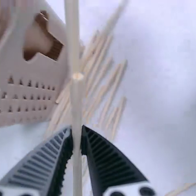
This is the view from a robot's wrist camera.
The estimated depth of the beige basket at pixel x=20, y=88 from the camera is 7 in.
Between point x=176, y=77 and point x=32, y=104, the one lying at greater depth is point x=176, y=77.
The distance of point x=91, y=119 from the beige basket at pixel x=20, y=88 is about 5 in.
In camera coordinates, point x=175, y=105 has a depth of 10 in.
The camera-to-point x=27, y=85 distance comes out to 7 in.
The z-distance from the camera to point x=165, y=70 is 10 in.
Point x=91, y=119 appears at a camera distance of 11 in.
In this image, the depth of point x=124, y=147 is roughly 11 in.
